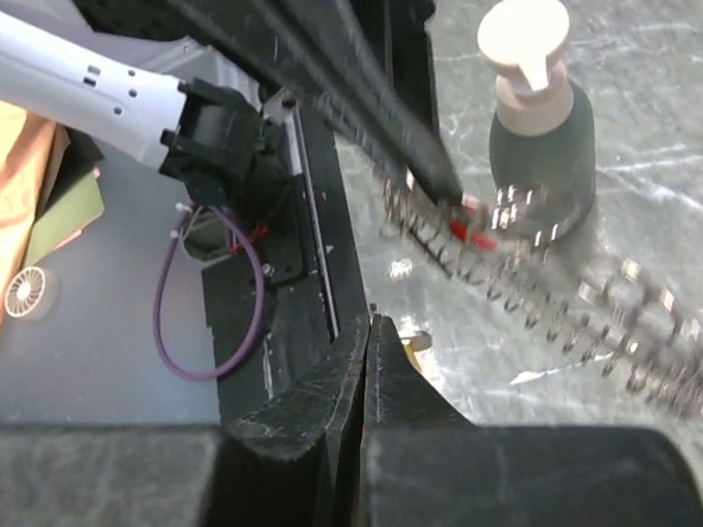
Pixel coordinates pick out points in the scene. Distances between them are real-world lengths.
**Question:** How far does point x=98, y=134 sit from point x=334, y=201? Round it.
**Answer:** ~21 cm

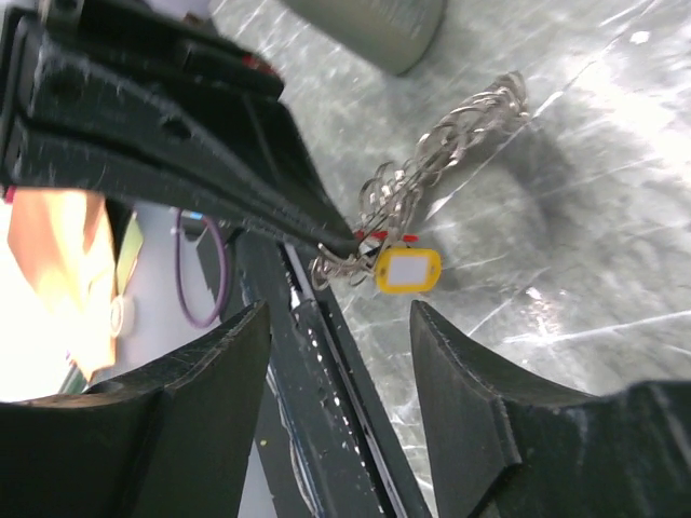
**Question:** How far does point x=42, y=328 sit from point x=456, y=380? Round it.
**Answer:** ~113 cm

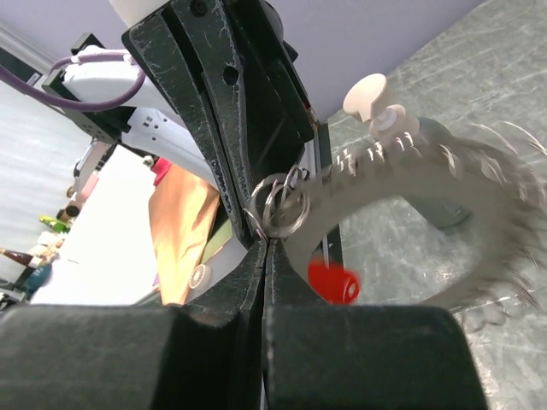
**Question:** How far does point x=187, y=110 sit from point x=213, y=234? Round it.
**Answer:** ~74 cm

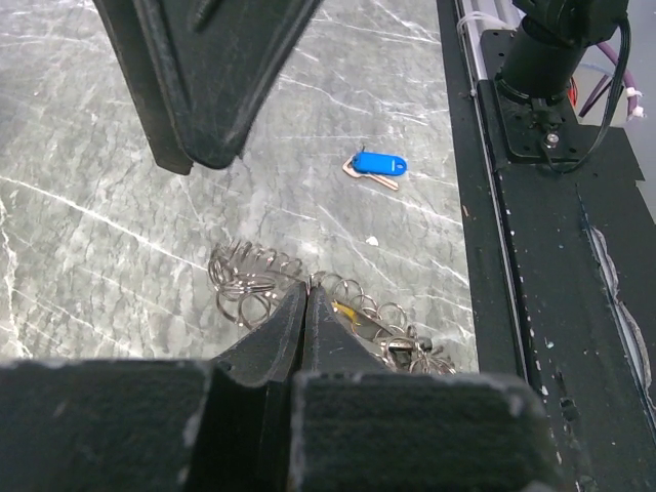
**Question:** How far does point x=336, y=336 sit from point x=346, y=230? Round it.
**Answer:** ~23 cm

